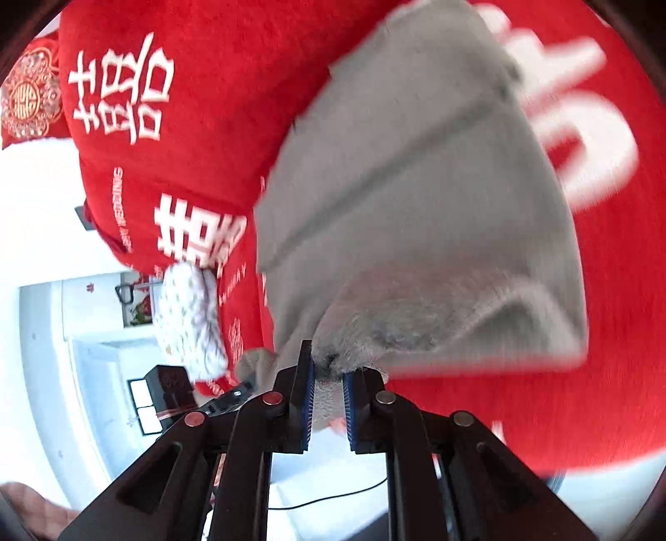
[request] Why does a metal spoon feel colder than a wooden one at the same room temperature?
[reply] Metal conducts heat away from your hand faster than wood does.
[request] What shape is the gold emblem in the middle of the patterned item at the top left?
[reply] The emblem is round.
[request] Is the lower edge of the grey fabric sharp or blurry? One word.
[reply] Blurry
[request] Estimate, in the real 3D scene, the distance from the point at <375, 405> to the red cloth located at <187, 146>. Give it in cm.
[reply] 52.7
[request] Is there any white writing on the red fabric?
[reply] Yes, there are white characters printed on it.
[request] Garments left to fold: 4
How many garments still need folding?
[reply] 4 garments
